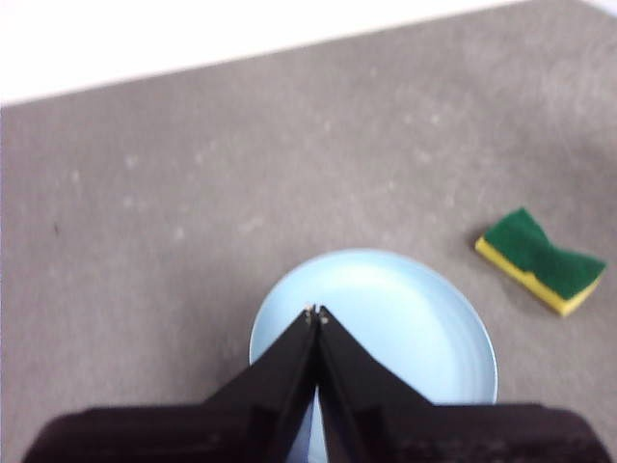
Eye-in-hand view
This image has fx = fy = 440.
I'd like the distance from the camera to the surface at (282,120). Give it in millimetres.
I'd estimate 622 millimetres.
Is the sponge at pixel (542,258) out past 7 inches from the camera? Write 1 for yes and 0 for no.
1
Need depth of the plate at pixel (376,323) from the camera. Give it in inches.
Close to 15.7 inches.
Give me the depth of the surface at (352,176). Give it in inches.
Looks like 21.5 inches.
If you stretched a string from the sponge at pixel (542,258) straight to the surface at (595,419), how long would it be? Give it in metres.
Roughly 0.142 metres in a straight line.
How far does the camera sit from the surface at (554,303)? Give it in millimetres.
Around 409 millimetres.
